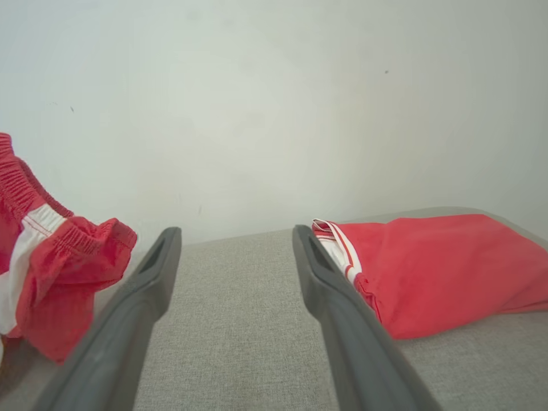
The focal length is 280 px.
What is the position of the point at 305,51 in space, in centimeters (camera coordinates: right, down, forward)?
(5.3, -26.9, 51.6)

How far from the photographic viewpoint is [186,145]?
0.55 metres

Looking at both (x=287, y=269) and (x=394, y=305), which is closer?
(x=394, y=305)

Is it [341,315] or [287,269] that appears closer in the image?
[341,315]

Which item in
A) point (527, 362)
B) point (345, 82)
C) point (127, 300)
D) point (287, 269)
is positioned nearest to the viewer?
point (127, 300)

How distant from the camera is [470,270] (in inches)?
10.29

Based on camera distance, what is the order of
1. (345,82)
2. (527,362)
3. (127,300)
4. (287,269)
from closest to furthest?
(127,300) < (527,362) < (287,269) < (345,82)

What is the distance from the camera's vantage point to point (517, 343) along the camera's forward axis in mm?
219

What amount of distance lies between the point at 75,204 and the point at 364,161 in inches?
24.06

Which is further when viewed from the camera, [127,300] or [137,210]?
[137,210]

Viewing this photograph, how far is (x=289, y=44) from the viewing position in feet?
1.68

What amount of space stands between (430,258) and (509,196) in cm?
48.6

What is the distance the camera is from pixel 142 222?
0.59 m

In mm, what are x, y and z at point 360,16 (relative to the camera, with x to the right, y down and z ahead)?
(144, -318, 507)

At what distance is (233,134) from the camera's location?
54.9 centimetres

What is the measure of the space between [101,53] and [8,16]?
178 millimetres

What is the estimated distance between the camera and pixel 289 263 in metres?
0.35

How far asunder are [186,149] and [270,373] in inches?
17.75

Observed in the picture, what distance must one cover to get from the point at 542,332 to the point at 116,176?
0.65m

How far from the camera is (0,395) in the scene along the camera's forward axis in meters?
0.20

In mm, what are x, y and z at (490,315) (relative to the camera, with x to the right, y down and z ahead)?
(185, 94, 245)

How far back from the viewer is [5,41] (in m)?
0.47

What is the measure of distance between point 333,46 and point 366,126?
152 millimetres
